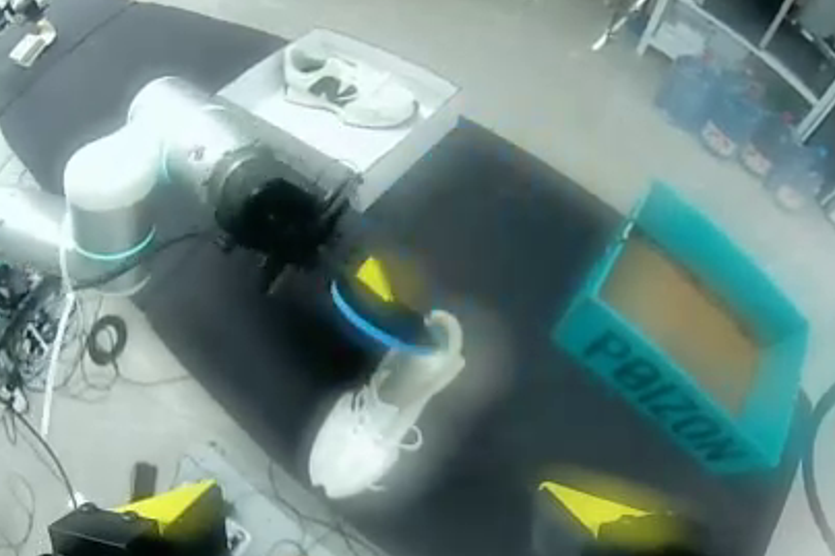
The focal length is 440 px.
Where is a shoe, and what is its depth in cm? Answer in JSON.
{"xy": [368, 428], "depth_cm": 52.0}
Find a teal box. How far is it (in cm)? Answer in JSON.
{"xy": [732, 441], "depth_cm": 46.3}
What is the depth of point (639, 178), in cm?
173.0
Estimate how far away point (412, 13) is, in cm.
214.4
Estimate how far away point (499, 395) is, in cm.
62.3
